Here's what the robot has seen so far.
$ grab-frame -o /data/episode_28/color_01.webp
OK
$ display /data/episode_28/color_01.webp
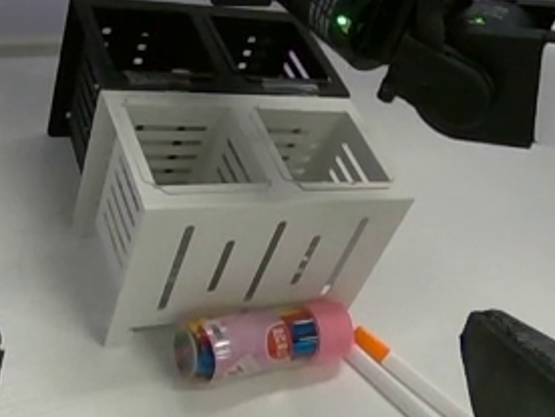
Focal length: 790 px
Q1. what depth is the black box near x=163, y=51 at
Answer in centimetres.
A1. 60.9cm

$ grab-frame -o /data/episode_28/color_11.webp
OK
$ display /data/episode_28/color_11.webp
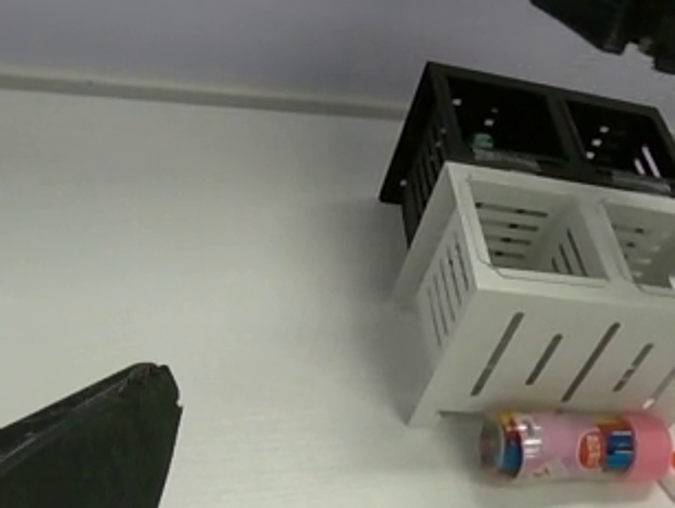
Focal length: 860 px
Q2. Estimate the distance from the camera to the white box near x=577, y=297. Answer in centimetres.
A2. 45.9cm

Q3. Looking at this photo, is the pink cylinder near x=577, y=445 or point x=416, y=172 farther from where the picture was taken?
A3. point x=416, y=172

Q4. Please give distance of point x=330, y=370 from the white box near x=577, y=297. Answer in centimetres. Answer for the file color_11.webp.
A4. 17.1cm

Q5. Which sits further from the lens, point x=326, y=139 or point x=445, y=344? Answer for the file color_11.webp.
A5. point x=326, y=139

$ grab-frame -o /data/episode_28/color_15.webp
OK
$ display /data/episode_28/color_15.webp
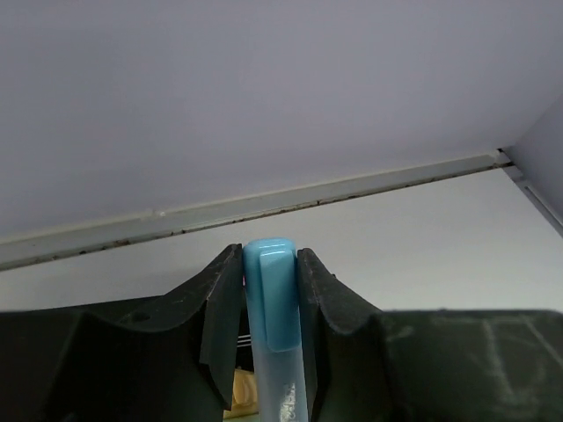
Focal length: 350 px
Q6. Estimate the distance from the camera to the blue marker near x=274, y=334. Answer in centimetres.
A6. 13.9cm

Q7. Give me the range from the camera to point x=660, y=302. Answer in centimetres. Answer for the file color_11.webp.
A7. 47.2cm

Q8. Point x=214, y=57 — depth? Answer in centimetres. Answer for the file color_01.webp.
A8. 56.4cm

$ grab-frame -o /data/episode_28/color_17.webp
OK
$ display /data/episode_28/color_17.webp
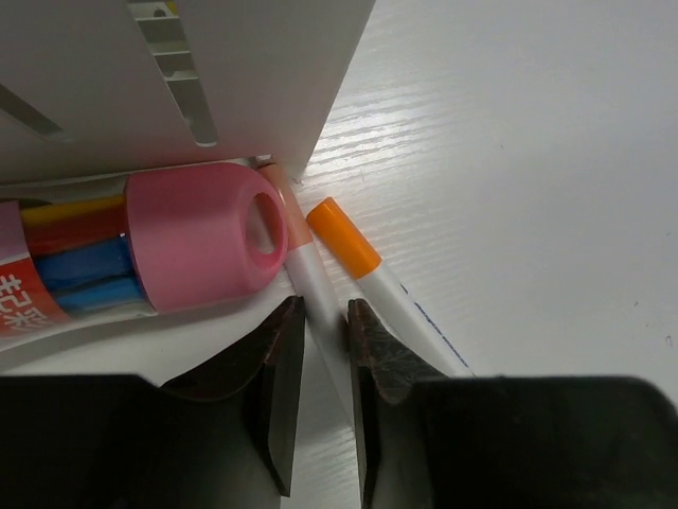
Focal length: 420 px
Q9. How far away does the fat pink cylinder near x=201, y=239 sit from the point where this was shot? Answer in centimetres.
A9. 10.8cm

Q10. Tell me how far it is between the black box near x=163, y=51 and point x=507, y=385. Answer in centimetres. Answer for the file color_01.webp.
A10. 52.0cm

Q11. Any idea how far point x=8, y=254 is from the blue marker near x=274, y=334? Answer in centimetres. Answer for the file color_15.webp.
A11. 32.2cm

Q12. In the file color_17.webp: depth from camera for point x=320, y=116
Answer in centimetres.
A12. 10.6cm

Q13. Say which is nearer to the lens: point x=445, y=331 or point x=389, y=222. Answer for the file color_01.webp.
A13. point x=389, y=222

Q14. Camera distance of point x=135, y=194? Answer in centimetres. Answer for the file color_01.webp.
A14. 44.7cm

